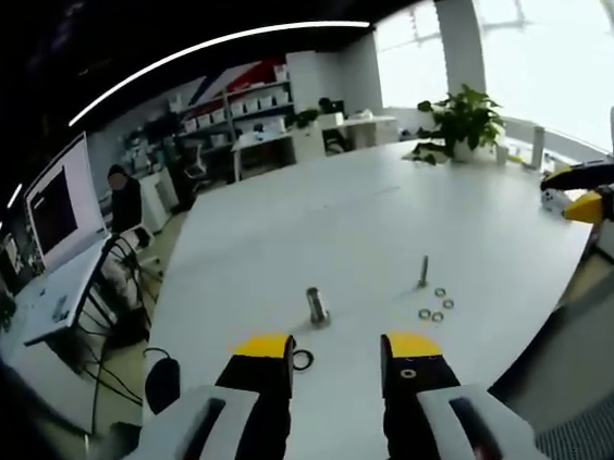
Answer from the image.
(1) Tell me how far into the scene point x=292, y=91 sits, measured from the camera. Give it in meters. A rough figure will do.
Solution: 4.67
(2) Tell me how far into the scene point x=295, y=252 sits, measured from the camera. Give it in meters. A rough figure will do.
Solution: 0.49
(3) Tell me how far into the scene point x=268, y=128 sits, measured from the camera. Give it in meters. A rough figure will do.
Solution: 3.23
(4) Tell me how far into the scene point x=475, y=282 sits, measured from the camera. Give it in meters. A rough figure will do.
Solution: 0.30
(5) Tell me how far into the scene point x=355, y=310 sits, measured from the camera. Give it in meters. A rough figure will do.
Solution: 0.33
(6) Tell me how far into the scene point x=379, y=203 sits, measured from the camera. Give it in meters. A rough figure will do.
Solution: 0.61
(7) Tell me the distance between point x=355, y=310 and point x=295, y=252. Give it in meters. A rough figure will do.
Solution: 0.20
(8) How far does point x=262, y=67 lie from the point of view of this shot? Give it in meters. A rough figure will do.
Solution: 4.39
